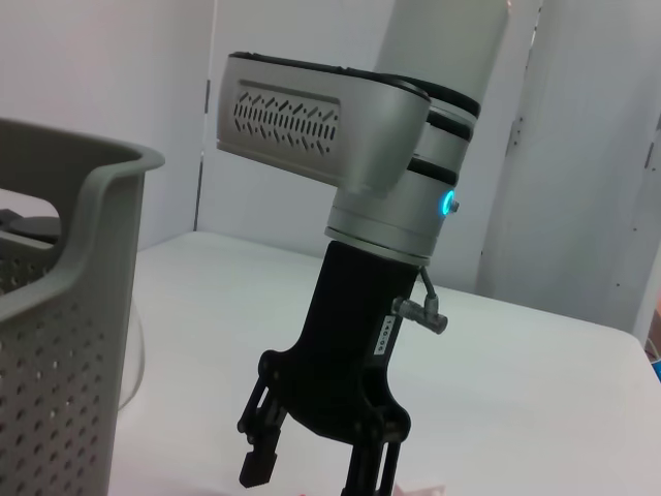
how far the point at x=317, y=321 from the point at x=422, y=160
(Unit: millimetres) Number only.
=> 86
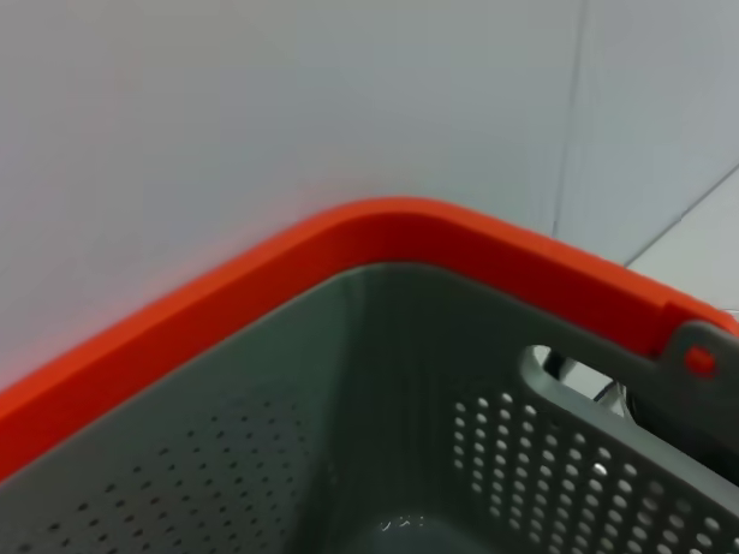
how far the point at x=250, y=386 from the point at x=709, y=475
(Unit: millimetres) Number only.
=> 159
